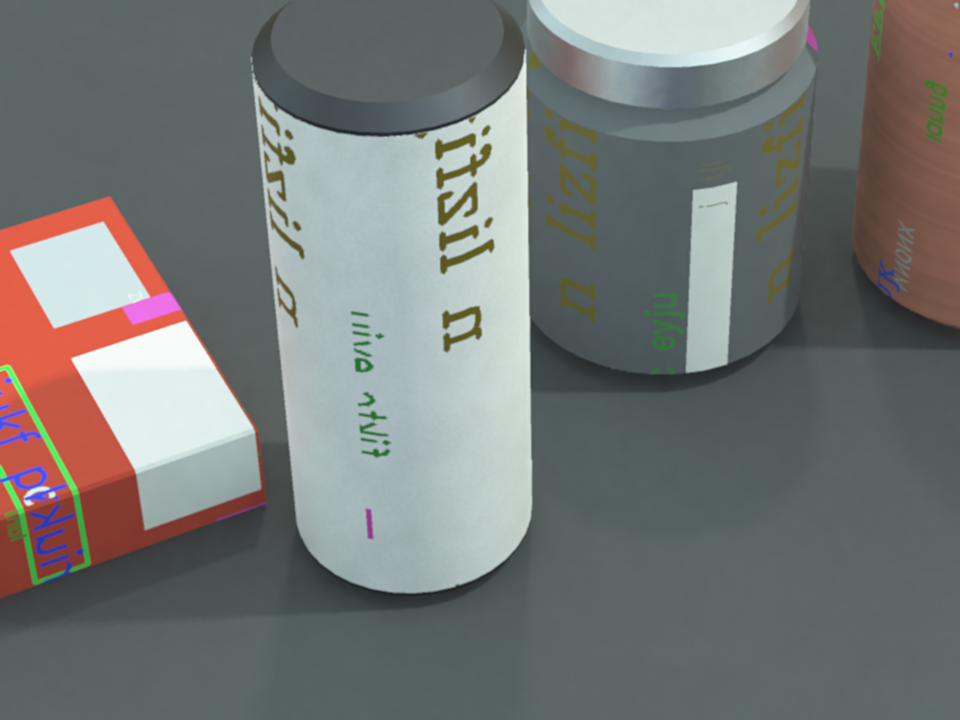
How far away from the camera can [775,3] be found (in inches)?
22.81

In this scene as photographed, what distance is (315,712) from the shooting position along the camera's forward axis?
0.554 metres

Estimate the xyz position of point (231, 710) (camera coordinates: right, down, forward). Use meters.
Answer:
(-0.053, 0.074, 0.555)

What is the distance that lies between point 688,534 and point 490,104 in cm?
13.7

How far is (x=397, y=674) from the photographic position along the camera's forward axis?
0.562 meters

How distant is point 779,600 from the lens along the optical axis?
57.5cm

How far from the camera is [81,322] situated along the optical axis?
2.010 ft

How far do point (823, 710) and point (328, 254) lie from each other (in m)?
0.144

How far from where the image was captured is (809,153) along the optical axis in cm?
61.0

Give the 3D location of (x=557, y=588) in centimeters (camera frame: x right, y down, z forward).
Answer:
(1.7, 5.0, 57.9)

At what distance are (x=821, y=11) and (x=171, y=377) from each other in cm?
24.4

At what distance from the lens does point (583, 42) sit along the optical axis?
57.2 centimetres

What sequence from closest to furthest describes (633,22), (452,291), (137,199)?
(452,291) < (633,22) < (137,199)

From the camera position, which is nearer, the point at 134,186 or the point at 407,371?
the point at 407,371

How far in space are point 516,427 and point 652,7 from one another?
0.325 ft

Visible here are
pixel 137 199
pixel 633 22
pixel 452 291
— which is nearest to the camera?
pixel 452 291

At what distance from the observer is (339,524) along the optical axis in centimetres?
56.5

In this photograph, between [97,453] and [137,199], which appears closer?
[97,453]

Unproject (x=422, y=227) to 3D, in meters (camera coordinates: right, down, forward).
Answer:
(-0.011, -0.025, 0.505)

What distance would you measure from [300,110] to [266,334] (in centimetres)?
15.8

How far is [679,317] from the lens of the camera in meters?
0.610

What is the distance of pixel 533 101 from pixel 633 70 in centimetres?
3.2

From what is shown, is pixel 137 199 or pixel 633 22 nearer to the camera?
pixel 633 22
